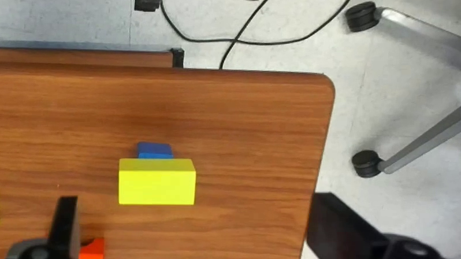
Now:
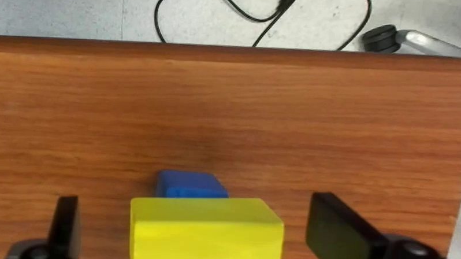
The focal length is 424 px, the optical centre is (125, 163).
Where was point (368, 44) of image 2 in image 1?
[350, 20]
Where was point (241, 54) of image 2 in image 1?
[185, 74]
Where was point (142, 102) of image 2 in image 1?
[127, 103]
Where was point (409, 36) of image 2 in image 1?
[385, 13]
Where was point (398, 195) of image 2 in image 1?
[281, 156]
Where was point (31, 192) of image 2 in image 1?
[63, 155]
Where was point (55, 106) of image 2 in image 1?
[76, 105]
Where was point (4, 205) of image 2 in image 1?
[48, 162]
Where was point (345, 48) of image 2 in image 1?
[328, 24]
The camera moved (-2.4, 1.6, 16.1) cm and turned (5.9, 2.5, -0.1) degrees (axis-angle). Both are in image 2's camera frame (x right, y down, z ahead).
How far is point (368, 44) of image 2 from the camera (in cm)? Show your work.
Same point in image 1: (350, 20)
Lens distortion: small
With the camera's turn undone = (350, 20) rotated by (-5.9, -2.5, 0.1) degrees = (321, 70)
Disparity in x = 321 - 368 = -47 px
Pixels from centre = 321 - 125 = 196 px
Depth = (focal length × move right - pixels from centre × move ahead) / disparity = (424 × (-2.4) - 196 × 16.1) / (-47) = (-1017.6 - 3155.6) / (-47) = -4173.2 / (-47) = 88.8 cm
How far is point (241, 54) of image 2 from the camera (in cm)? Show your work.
Same point in image 1: (185, 74)
Lens distortion: small
With the camera's turn undone = (185, 74) rotated by (-5.9, -2.5, 0.1) degrees = (166, 119)
Disparity in x = 166 - 241 = -75 px
Pixels from centre = 166 - 125 = 41 px
Depth = (focal length × move right - pixels from centre × move ahead) / disparity = (424 × (-2.4) - 41 × 16.1) / (-75) = (-1017.6 - 660.1) / (-75) = -1677.7 / (-75) = 22.4 cm
